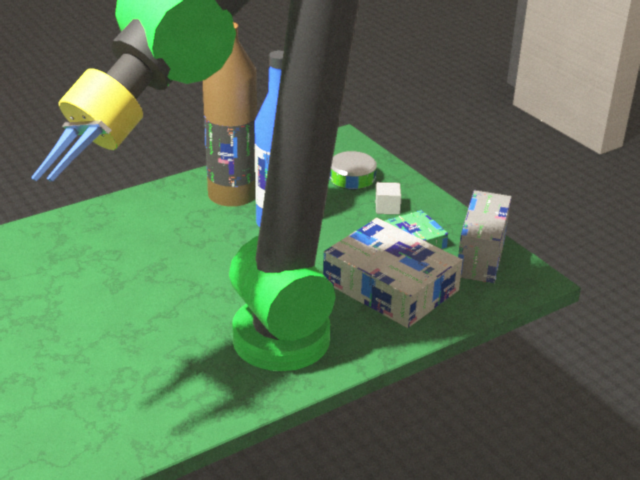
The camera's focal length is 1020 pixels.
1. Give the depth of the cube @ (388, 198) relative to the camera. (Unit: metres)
~1.73 metres.
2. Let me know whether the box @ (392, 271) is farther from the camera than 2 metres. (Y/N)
N.
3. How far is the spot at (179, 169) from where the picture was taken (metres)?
~3.31 metres.
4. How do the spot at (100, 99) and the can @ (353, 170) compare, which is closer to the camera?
The spot at (100, 99).
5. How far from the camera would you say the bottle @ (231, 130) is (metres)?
~1.68 metres.
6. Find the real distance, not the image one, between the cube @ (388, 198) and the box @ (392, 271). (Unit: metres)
~0.25 metres.
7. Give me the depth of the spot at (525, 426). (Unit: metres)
~2.37 metres.
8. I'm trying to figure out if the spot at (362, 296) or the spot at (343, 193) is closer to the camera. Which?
The spot at (362, 296).
